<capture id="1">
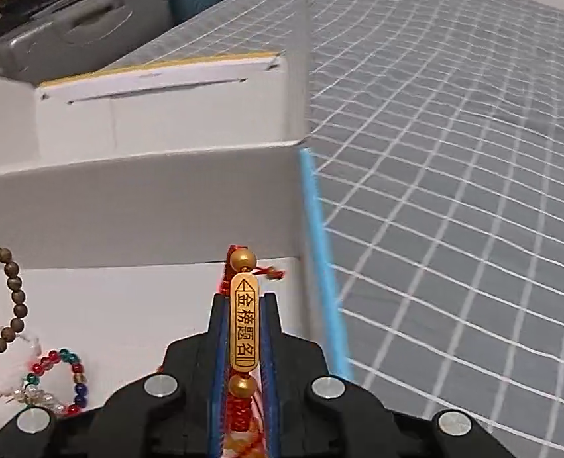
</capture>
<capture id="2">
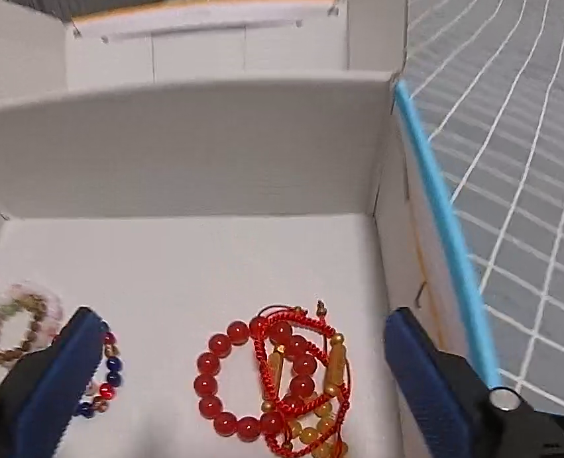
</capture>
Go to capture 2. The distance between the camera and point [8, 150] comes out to 10.0 inches.
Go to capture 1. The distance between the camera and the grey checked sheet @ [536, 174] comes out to 17.2 inches.
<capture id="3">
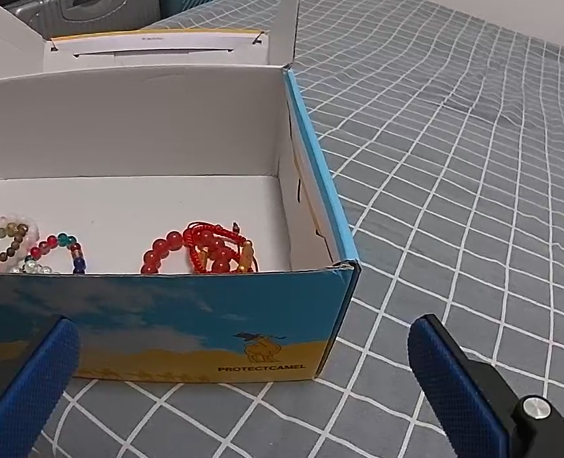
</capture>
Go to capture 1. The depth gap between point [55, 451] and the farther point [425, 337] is 9.4 inches.
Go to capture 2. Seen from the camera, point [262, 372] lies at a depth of 8.9 inches.
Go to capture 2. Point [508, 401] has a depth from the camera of 2.8 inches.
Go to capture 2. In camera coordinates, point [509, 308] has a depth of 9.8 inches.
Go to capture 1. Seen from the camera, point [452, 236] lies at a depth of 14.5 inches.
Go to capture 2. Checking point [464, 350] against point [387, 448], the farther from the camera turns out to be point [387, 448].
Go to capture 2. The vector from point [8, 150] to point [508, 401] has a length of 12.9 inches.
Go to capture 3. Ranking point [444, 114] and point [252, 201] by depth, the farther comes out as point [444, 114].
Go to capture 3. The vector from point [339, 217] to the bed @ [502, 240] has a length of 10.2 inches.
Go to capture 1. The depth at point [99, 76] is 18.4 inches.
